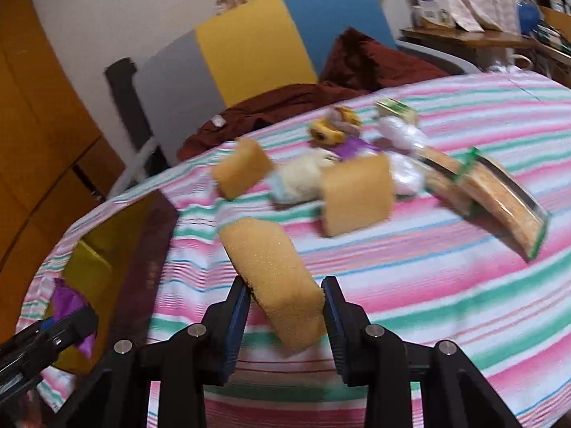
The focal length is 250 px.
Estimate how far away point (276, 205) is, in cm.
29.1
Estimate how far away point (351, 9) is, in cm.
70.2
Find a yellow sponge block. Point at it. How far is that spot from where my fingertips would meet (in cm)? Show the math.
Where the fingertips would meet: at (286, 284), depth ≈ 12.9 cm
Yellow sponge block: at (261, 252), depth ≈ 10.7 cm
Ahead = object depth - fingertip depth = 10.7 - 12.9 = -2.2 cm
Right of the fingertips ≈ -1.1 cm
Down from the fingertips ≈ -2.1 cm
Distance = sqrt(ahead^2 + right^2 + down^2) = sqrt((-2.2)^2 + (-1.1)^2 + (-2.1)^2) = 3.2 cm
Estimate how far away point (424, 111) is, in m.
0.33
